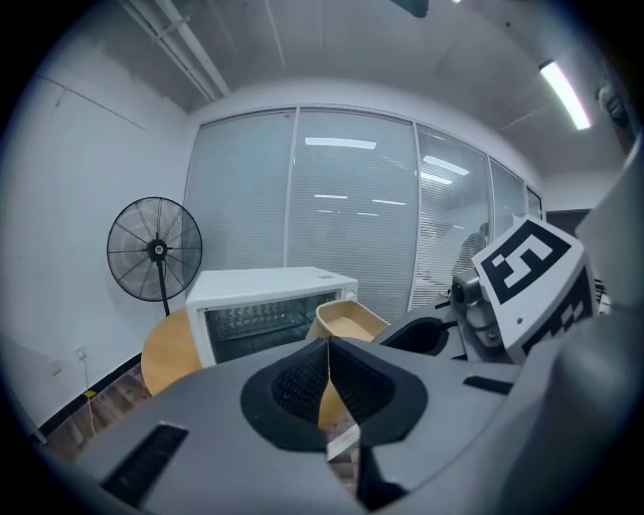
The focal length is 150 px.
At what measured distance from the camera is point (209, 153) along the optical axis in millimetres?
1084

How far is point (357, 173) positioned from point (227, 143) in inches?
48.52

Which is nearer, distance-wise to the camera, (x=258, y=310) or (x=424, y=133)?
(x=258, y=310)

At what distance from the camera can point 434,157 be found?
107.3 centimetres

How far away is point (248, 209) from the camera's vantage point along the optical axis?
3.740 feet

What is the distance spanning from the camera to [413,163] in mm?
1085

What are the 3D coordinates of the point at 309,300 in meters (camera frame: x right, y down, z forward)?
(-0.049, 0.148, 0.525)

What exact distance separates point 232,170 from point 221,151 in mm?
277

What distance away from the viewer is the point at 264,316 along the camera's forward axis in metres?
0.53

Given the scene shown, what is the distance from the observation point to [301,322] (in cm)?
57.4

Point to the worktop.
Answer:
(166,348)

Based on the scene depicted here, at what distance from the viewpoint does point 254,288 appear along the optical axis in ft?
1.00

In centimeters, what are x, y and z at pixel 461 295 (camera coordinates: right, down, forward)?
(11.2, 3.0, 9.6)

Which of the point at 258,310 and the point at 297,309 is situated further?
the point at 297,309

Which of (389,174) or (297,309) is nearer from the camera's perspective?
(297,309)

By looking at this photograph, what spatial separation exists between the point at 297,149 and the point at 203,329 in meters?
1.35

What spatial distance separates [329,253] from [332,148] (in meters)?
0.87

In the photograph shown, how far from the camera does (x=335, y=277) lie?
1.487 feet
